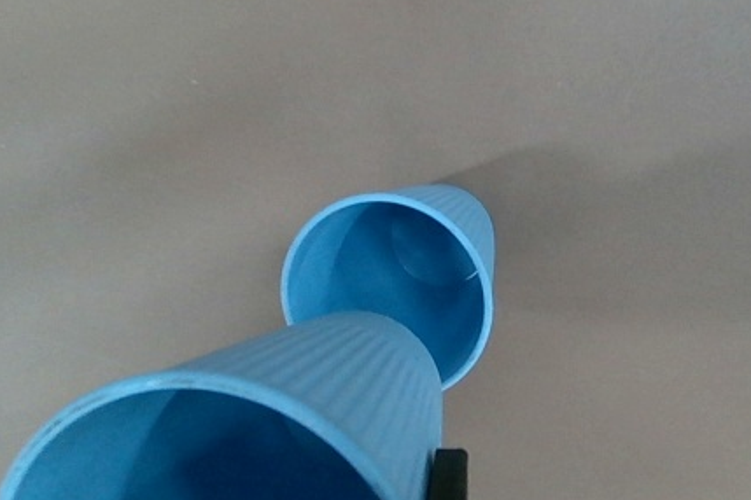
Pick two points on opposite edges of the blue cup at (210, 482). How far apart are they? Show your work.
Physical size: about 8.0 cm
Edge pixels: (4, 482), (426, 482)
Apparent size = 426 - 4 = 422 px
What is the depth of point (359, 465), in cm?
11.7
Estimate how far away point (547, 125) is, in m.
0.331
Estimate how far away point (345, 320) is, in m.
0.196
